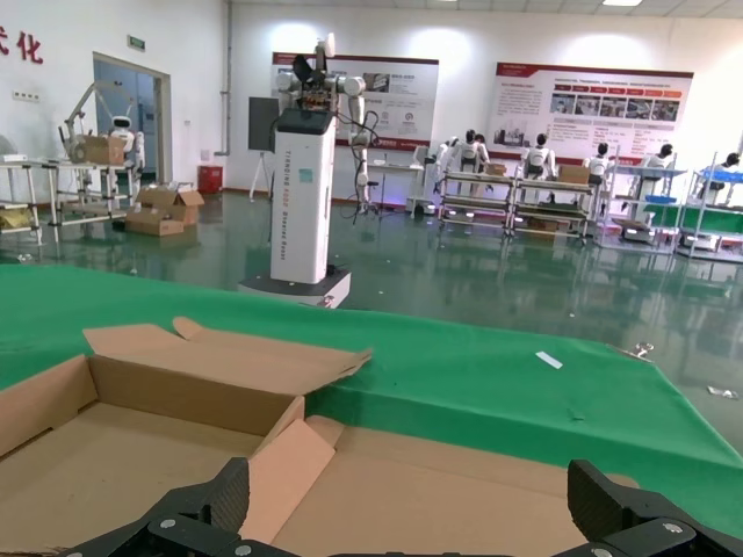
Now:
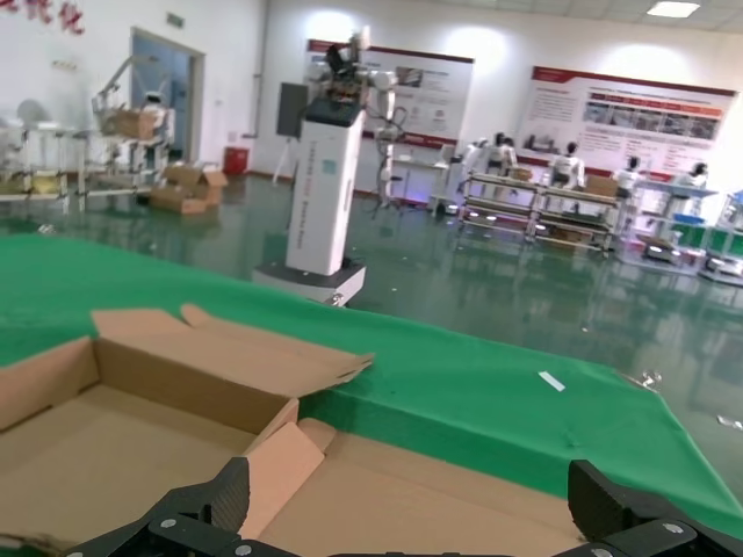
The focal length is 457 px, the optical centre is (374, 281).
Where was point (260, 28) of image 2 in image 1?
[224, 45]
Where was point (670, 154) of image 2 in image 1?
[637, 138]
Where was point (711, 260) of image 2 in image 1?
[685, 237]
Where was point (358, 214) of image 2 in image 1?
[338, 221]
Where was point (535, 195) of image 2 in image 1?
[511, 188]
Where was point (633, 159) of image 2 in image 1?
[602, 146]
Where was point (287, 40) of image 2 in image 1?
[252, 54]
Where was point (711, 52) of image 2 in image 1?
[665, 38]
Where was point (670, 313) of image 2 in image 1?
[652, 293]
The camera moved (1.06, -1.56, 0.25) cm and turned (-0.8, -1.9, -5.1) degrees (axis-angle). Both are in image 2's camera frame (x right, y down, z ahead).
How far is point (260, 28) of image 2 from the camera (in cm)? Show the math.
Same point in image 1: (224, 45)
Lens distortion: small
Without the rotation = (224, 45) rotated by (0.8, 1.9, 5.1) degrees = (261, 27)
Disparity in x = 261 - 260 = 1 px, too small to triangulate
Depth by eye ~ 672.6 cm
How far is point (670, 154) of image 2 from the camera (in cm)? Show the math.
Same point in image 1: (637, 138)
Lens distortion: small
Without the rotation = (637, 138) rotated by (0.8, 1.9, 5.1) degrees = (671, 153)
Disparity in x = 671 - 670 = 1 px, too small to triangulate
Depth by eye ~ 580.5 cm
